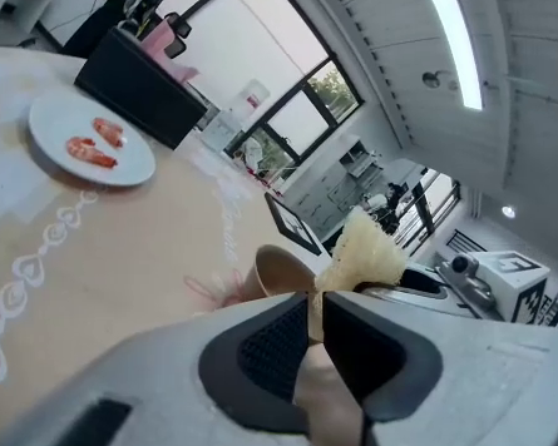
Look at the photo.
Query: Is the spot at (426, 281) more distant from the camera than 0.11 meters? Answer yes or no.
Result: yes
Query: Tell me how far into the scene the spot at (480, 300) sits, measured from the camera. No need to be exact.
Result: approximately 0.1 meters
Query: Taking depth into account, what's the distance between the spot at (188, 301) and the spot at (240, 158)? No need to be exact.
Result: approximately 2.7 meters
